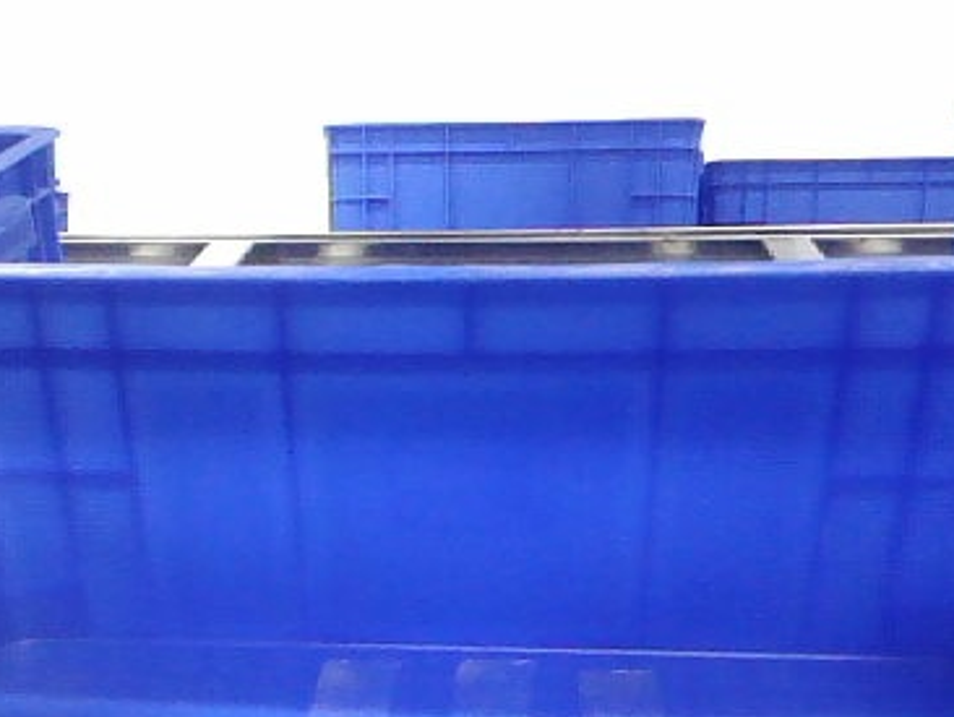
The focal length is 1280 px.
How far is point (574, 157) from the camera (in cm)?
145.7
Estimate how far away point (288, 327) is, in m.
0.475
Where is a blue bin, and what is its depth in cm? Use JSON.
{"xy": [415, 175], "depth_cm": 148.4}
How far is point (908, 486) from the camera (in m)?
0.482
